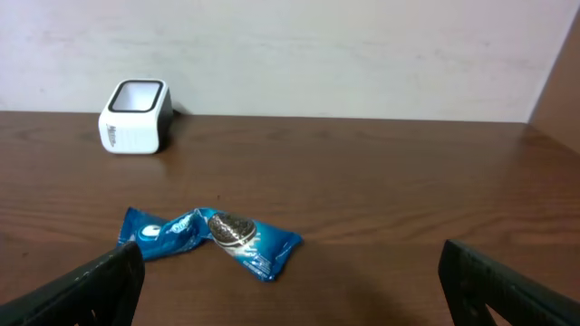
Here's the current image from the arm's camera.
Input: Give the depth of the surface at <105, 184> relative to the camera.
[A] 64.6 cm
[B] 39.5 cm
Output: [B] 39.5 cm
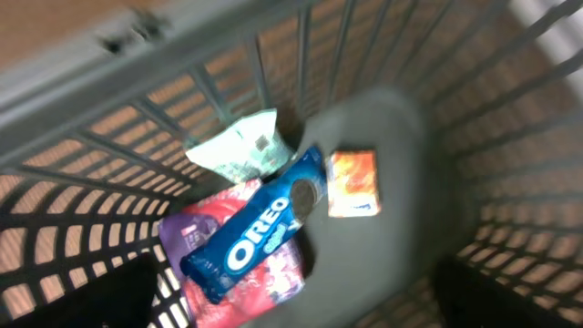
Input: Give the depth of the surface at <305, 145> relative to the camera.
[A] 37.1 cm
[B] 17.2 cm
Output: [A] 37.1 cm
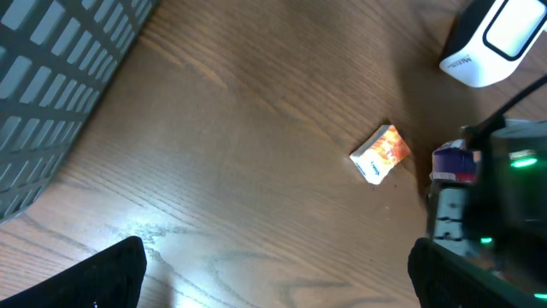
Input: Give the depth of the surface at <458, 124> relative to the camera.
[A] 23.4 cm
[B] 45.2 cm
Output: [B] 45.2 cm
